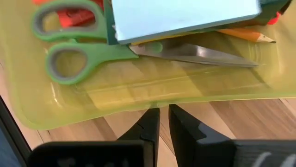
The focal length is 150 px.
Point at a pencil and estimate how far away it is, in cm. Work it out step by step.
Pixel: (245, 34)
Endpoints: (227, 29), (275, 42)
Span in the image = √((275 − 227)² + (42 − 29)²) = 50 px
Actual span ≈ 4.0 cm
Distance from the camera = focal length × actual span ÷ span in the image = 150 × 4.0 ÷ 50 = 12.0 cm
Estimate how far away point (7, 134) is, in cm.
16.9
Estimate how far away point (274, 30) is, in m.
0.118
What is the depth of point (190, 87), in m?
0.130
